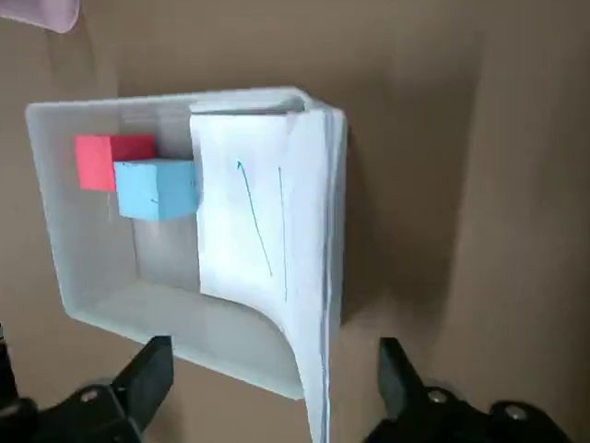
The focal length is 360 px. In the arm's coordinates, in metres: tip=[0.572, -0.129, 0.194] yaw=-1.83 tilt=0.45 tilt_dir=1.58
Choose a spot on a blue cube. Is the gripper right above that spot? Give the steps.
Blue cube: at (155, 187)
Going straight down, the gripper lands at: (318, 300)
Error right in the image ≈ -0.221 m
Error up in the image ≈ 0.039 m
Image right, in the arm's axes = (cos(yaw), sin(yaw)) = (cos(-1.83), sin(-1.83)) = (-0.256, -0.967)
Image up, in the arm's axes = (-sin(yaw), cos(yaw)) = (0.967, -0.256)
Move = error right · image right + error up · image up = -0.221 · (-0.256, -0.967) + 0.039 · (0.967, -0.256) = (0.094, 0.204) m
Target = tip + move = (0.572, -0.129) + (0.094, 0.204) = (0.666, 0.075) m
Length of the move = √(0.094² + 0.204²) = 0.225 m
Lined up (within 0.02 m)? 0.225 ≥ 0.02, so no
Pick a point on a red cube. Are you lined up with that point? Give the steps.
Red cube: at (113, 160)
Going straight down, the gripper lands at: (318, 300)
Error right in the image ≈ -0.281 m
Error up in the image ≈ 0.065 m
Image right, in the arm's axes = (cos(yaw), sin(yaw)) = (cos(-1.83), sin(-1.83)) = (-0.256, -0.967)
Image up, in the arm's axes = (-sin(yaw), cos(yaw)) = (0.967, -0.256)
Move = error right · image right + error up · image up = -0.281 · (-0.256, -0.967) + 0.065 · (0.967, -0.256) = (0.135, 0.255) m
Target = tip + move = (0.572, -0.129) + (0.135, 0.255) = (0.707, 0.126) m
Length of the move = √(0.135² + 0.255²) = 0.289 m
Lined up (within 0.02 m)? 0.289 ≥ 0.02, so no
